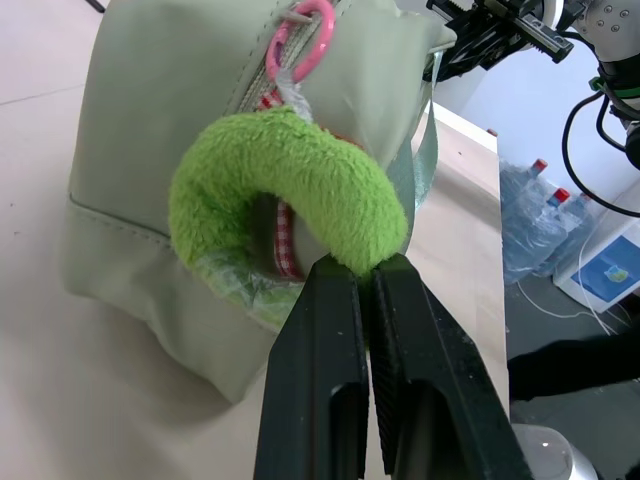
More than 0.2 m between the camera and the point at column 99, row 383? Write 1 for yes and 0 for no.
0
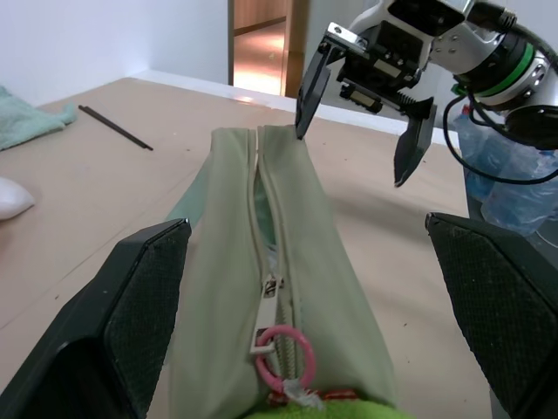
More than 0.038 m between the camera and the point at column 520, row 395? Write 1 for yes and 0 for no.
1
